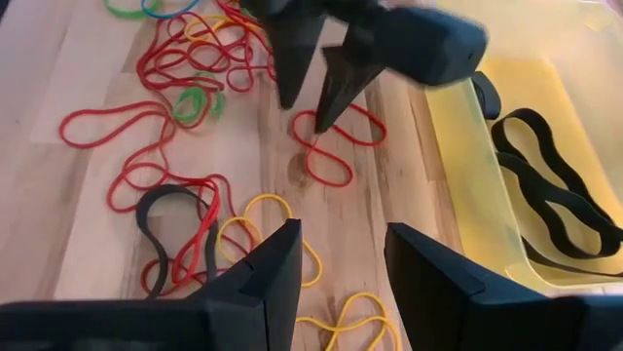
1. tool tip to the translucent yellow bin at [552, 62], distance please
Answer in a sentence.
The gap from the gripper tips to the translucent yellow bin at [552, 62] is around 37.6 cm.
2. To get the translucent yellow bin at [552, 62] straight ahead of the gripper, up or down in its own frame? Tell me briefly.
It's up.
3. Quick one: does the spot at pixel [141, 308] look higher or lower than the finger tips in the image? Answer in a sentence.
The spot at pixel [141, 308] is lower in the image.
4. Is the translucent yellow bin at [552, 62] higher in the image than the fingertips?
Yes.
